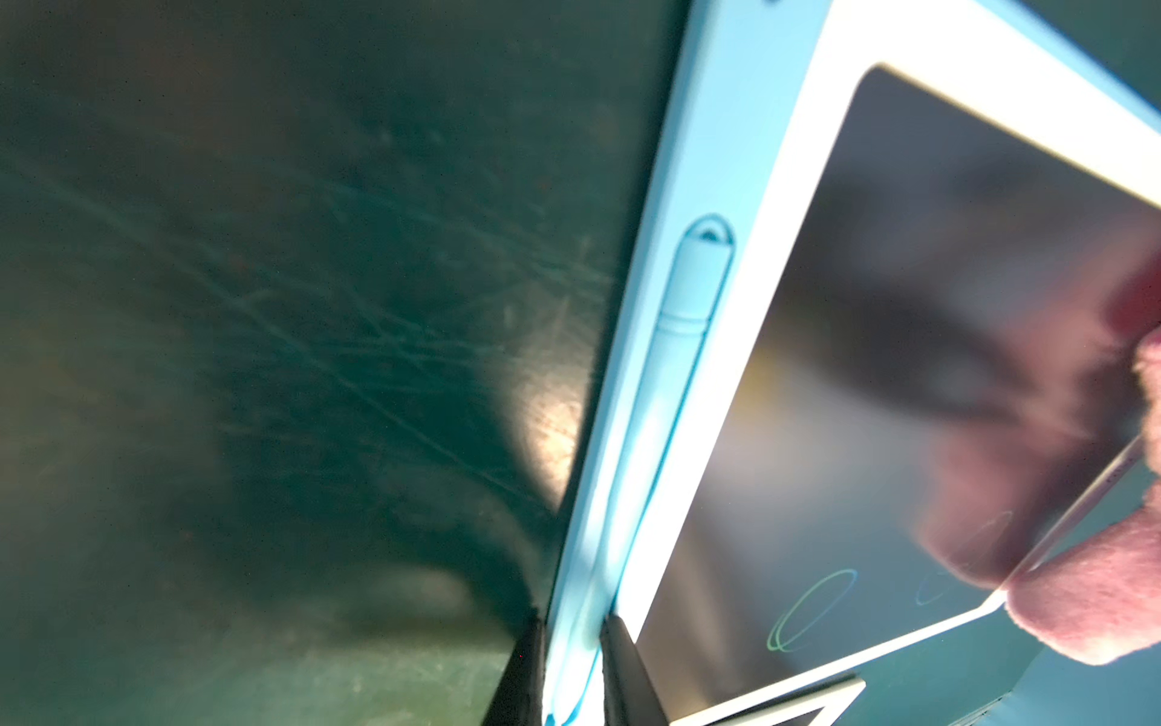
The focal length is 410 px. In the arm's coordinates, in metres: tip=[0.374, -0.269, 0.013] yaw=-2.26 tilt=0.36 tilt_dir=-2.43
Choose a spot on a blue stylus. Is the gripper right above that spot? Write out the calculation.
Blue stylus: at (684, 314)
Where the gripper would land: (577, 599)
Offset right in the picture ~ 0.017 m
Offset up in the picture ~ 0.066 m
Picture right, in the arm's axes = (cos(yaw), sin(yaw)) = (cos(-2.26), sin(-2.26)) = (-0.636, -0.772)
Picture up, in the arm's axes = (-sin(yaw), cos(yaw)) = (0.772, -0.636)
Move = offset right * picture right + offset up * picture up = 0.017 * (-0.636, -0.772) + 0.066 * (0.772, -0.636) = (0.040, -0.055) m
New position = tip + move = (0.374, -0.269) + (0.040, -0.055) = (0.414, -0.324) m
Length of the move = sqrt(0.040**2 + (-0.055)**2) = 0.068 m
Lined up (within 0.02 m)? 0.068 >= 0.02, so no
